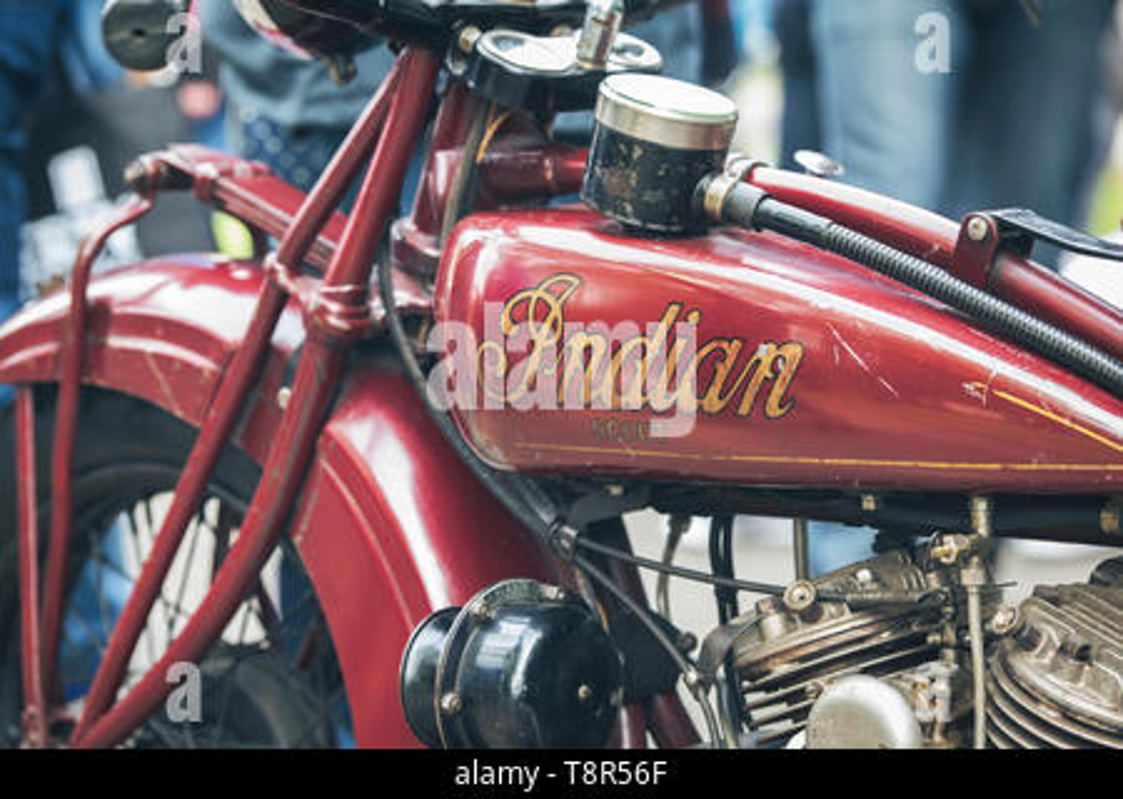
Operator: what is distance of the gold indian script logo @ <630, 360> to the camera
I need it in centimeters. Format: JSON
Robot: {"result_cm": 156.3}
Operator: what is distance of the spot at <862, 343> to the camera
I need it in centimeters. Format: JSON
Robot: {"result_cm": 149.2}
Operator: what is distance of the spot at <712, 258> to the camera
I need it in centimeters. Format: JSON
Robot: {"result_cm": 156.4}
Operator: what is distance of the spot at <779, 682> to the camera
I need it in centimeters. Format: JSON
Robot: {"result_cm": 157.7}
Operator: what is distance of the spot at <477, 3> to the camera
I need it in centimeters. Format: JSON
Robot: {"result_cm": 172.0}
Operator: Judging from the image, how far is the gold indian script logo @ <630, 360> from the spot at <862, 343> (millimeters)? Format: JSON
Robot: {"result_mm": 159}
